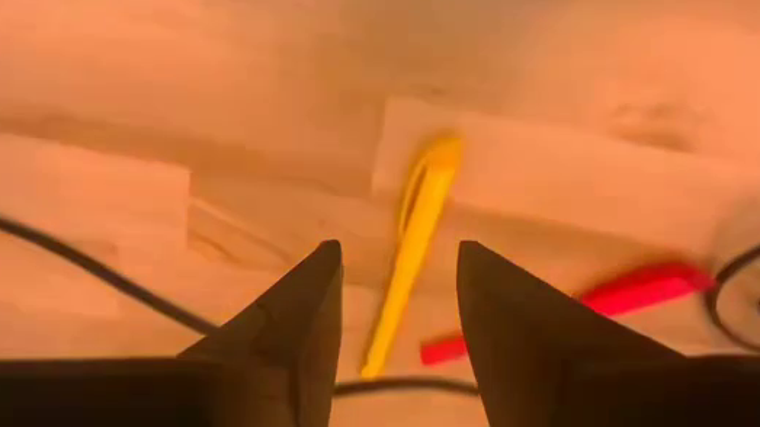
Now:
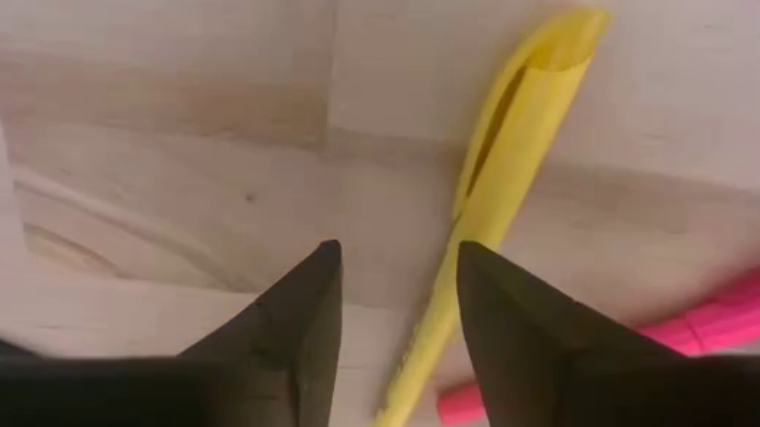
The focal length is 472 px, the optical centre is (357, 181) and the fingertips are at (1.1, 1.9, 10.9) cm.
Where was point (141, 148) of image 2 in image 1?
[266, 192]
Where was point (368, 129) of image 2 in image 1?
[391, 190]
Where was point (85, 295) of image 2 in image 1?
[213, 276]
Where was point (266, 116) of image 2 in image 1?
[337, 180]
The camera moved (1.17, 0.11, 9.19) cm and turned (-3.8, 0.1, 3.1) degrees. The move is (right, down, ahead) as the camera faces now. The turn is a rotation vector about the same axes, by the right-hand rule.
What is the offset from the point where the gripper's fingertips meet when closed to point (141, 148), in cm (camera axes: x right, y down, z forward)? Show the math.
In image 1: (266, 192)
Lens distortion: small
Without the rotation = (266, 192) rotated by (3.8, -0.1, -3.1) degrees = (265, 166)
Parallax in x = 265 - 141 = 124 px
Pixels from centre = 265 - 357 = -92 px
Depth = (focal length * move right - pixels from centre * move ahead) / parallax = (472 * 1.17 - (-92) * 9.19) / 124 = (552.24 - (-845.48)) / 124 = 1397.72 / 124 = 11.3 cm
Right of the camera = (x - centre x) * depth / focal length = (141 - 357) * 11.3 / 472 = -5.2 cm
Down from the camera = (y - centre y) * depth / focal length = (148 - 181) * 11.3 / 472 = -0.8 cm
From the fingertips = (right, down, depth) - fingertips = (-5.2, -0.8, 11.3) - (1.1, 1.9, 10.9) = (-6.3, -2.7, 0.4) cm
Would the fingertips close on that exact spot? no
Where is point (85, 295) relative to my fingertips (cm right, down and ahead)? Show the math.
In image 1: (213, 276)
Lens distortion: small
Without the rotation = (213, 276) rotated by (3.8, -0.1, -3.1) degrees = (218, 251)
Parallax in x = 218 - 85 = 133 px
Pixels from centre = 218 - 357 = -139 px
Depth = (focal length * move right - pixels from centre * move ahead) / parallax = (472 * 1.17 - (-139) * 9.19) / 133 = (552.24 - (-1277.41)) / 133 = 1829.65 / 133 = 13.8 cm
Right of the camera = (x - centre x) * depth / focal length = (85 - 357) * 13.8 / 472 = -8.0 cm
Down from the camera = (y - centre y) * depth / focal length = (295 - 181) * 13.8 / 472 = 3.3 cm
From the fingertips = (right, down, depth) - fingertips = (-8.0, 3.3, 13.8) - (1.1, 1.9, 10.9) = (-9.1, 1.4, 2.9) cm
Would the fingertips close on that exact spot? no
